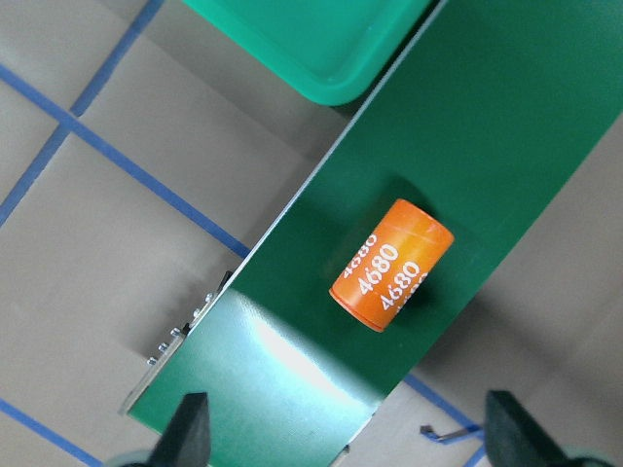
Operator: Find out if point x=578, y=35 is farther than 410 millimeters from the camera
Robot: no
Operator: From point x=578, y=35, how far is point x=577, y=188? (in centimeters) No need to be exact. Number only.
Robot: 15
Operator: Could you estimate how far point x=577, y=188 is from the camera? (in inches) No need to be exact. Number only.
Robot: 16
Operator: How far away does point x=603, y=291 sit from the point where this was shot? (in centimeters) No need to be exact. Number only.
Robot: 42
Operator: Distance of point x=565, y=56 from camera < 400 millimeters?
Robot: yes
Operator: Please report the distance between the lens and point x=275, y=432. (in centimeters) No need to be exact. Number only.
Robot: 34
